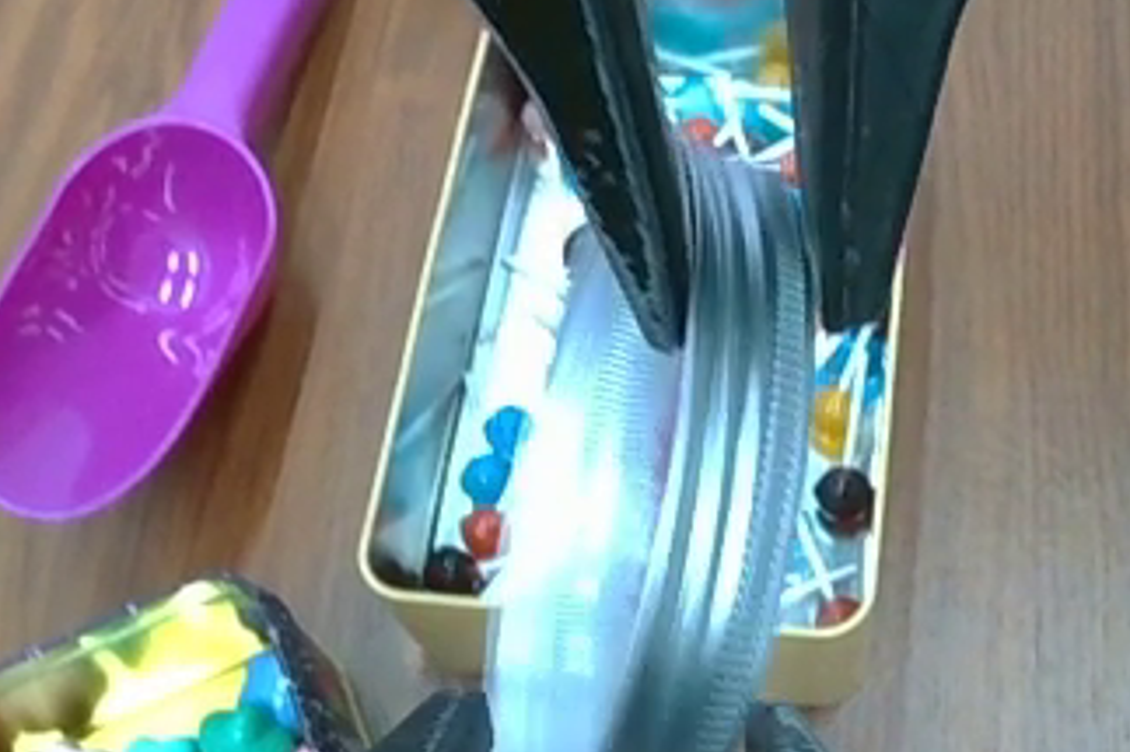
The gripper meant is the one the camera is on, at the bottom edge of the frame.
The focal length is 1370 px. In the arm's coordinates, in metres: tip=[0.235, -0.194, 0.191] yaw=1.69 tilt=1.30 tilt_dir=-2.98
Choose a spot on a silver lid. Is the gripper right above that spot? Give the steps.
Silver lid: at (662, 459)
Going straight down, the gripper lands at: (615, 733)
Offset right in the image ≈ 0.008 m
Offset up in the image ≈ 0.019 m
Image right, in the arm's axes = (cos(yaw), sin(yaw)) = (cos(1.69), sin(1.69)) = (-0.119, 0.993)
Image up, in the arm's axes = (-sin(yaw), cos(yaw)) = (-0.993, -0.119)
Move = offset right × image right + offset up × image up = 0.008 × (-0.119, 0.993) + 0.019 × (-0.993, -0.119) = (-0.020, 0.006) m
Goal = tip + move = (0.235, -0.194) + (-0.020, 0.006) = (0.215, -0.188) m
Length of the move = √((-0.020)² + 0.006²) = 0.021 m
Lined up (within 0.02 m)? 0.021 ≥ 0.02, so no
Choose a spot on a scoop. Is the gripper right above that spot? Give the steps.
Scoop: at (134, 285)
Going straight down, the gripper lands at: (615, 733)
Offset right in the image ≈ -0.164 m
Offset up in the image ≈ 0.178 m
Image right, in the arm's axes = (cos(yaw), sin(yaw)) = (cos(1.69), sin(1.69)) = (-0.119, 0.993)
Image up, in the arm's axes = (-sin(yaw), cos(yaw)) = (-0.993, -0.119)
Move = offset right × image right + offset up × image up = -0.164 × (-0.119, 0.993) + 0.178 × (-0.993, -0.119) = (-0.157, -0.184) m
Goal = tip + move = (0.235, -0.194) + (-0.157, -0.184) = (0.078, -0.378) m
Length of the move = √((-0.157)² + (-0.184)²) = 0.242 m
Lined up (within 0.02 m)? 0.242 ≥ 0.02, so no
